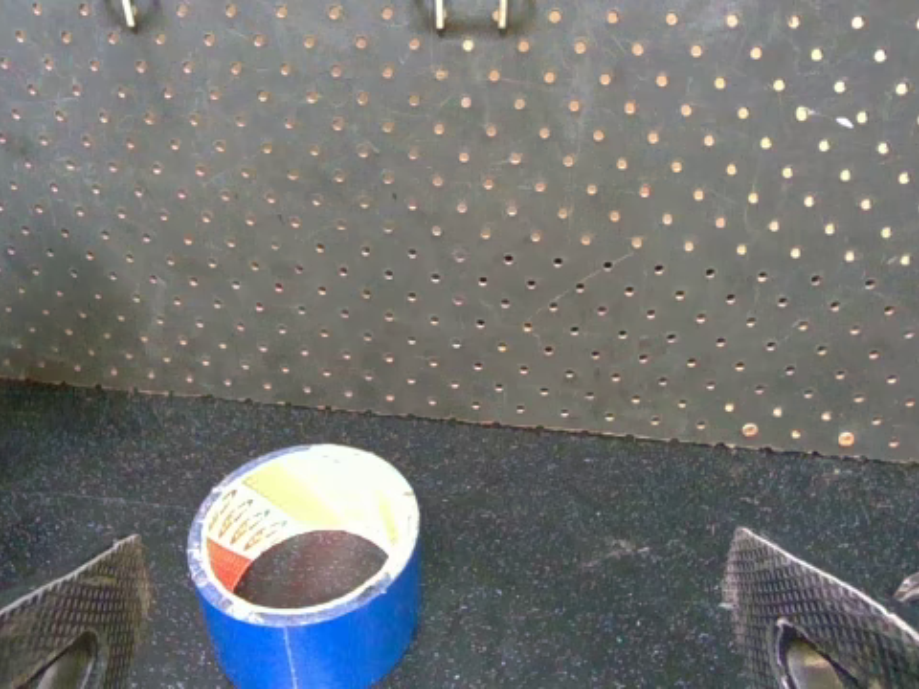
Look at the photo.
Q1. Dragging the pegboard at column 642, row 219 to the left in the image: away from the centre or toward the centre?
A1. toward the centre

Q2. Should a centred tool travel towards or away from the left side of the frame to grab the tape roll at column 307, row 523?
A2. towards

